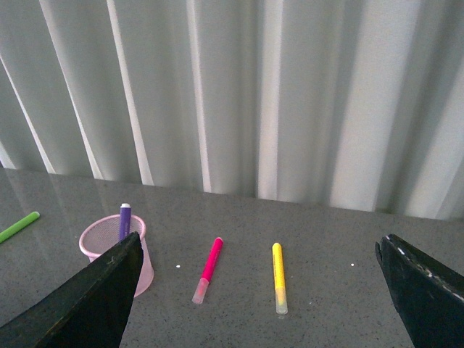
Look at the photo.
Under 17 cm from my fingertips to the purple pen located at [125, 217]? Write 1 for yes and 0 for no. 0
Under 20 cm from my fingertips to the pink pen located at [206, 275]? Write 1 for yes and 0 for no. 0
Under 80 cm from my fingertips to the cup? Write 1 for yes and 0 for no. 1
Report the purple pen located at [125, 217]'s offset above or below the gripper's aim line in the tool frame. down by 17.7 cm
